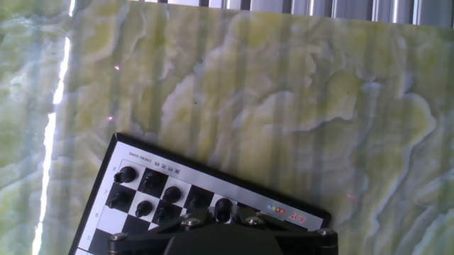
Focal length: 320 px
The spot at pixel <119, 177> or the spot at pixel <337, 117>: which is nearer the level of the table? The spot at pixel <337, 117>
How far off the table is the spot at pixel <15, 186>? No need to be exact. 0 centimetres
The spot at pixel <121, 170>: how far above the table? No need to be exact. 2 centimetres
